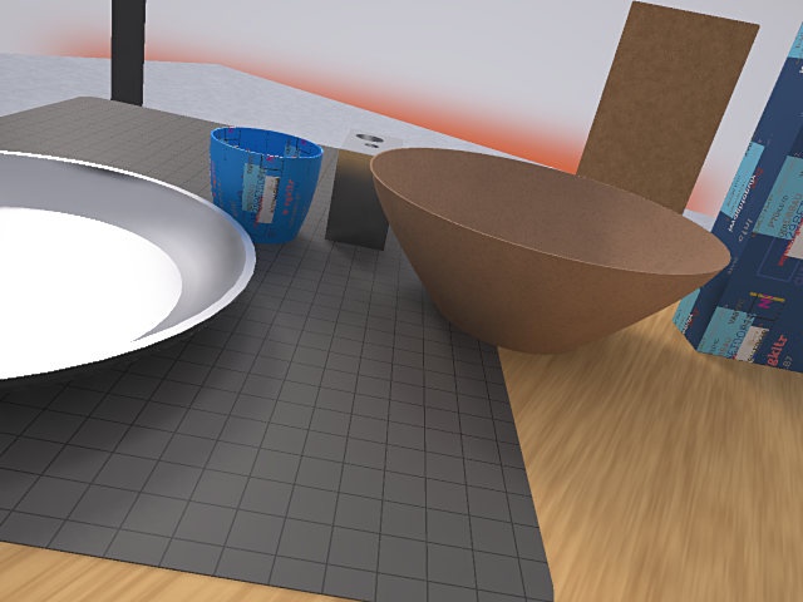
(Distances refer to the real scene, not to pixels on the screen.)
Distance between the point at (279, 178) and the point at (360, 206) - 2.3 inches
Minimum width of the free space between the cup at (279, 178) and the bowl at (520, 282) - 1.6 inches
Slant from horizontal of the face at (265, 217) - 78 degrees
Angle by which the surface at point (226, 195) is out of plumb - 9 degrees
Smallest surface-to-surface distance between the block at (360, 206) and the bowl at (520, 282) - 0.3 inches
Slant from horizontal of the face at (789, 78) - 90 degrees
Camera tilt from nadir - 65 degrees
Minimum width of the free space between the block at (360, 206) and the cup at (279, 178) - 0.3 inches
